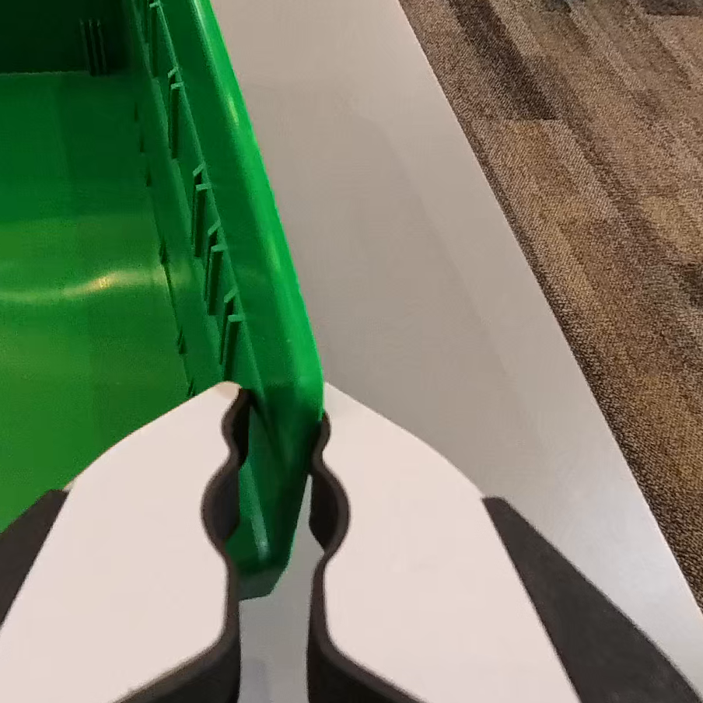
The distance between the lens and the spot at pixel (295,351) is 0.12 meters.
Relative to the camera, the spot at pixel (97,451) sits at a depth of 0.20 meters.
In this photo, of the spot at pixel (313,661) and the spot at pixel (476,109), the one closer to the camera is the spot at pixel (313,661).
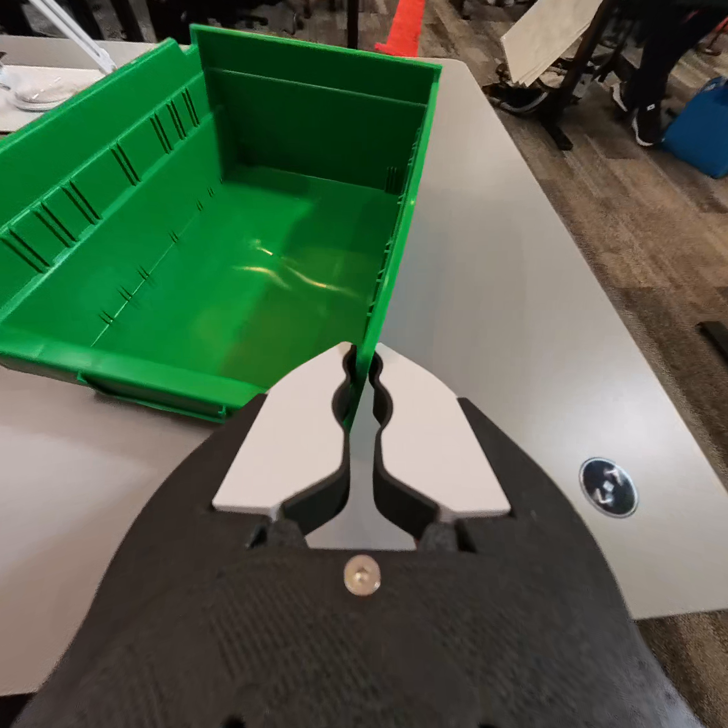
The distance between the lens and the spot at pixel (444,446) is 0.08 meters.
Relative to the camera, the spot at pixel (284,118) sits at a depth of 0.29 meters.
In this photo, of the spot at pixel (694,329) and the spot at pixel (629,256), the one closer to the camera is the spot at pixel (694,329).
